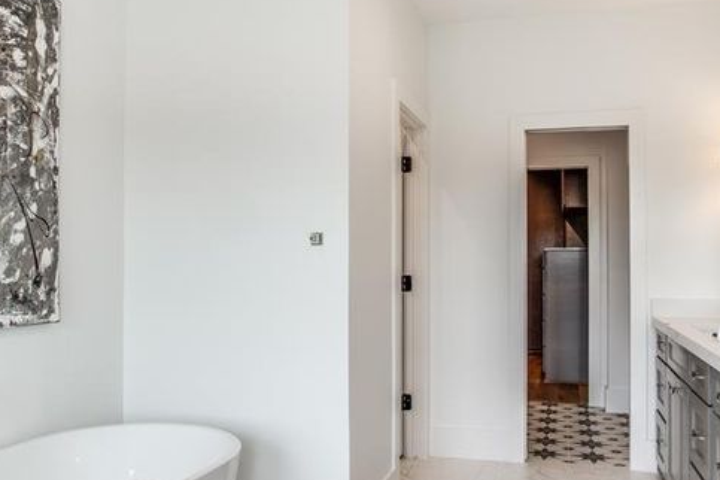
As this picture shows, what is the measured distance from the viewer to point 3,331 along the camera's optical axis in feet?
7.28

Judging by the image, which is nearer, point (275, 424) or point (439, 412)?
point (275, 424)

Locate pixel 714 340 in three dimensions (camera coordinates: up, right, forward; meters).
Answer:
(-0.40, 1.39, 2.46)

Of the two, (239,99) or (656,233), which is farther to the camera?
(656,233)

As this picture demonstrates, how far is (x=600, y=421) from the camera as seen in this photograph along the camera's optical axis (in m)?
4.74

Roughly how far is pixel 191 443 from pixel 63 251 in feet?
2.90

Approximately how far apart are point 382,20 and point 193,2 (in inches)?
34.5

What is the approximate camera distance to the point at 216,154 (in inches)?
108

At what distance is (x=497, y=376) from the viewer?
12.7 feet

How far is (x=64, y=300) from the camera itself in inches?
98.2

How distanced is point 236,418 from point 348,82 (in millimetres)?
1460

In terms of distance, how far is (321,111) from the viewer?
261cm

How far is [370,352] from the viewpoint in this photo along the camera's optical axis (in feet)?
9.32

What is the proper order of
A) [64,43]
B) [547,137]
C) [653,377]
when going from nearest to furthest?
[64,43], [653,377], [547,137]

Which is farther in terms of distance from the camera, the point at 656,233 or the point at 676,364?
the point at 656,233

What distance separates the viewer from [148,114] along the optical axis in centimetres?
283

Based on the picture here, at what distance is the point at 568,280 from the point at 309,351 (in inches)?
157

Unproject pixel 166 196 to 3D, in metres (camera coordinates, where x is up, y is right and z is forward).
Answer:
(0.19, -0.83, 2.79)

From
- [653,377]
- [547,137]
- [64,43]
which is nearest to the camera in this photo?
[64,43]

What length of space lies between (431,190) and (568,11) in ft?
4.38

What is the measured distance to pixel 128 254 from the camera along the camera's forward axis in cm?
283

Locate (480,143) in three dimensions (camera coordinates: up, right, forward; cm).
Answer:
(59, 76, 399)

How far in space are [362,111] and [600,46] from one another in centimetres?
187
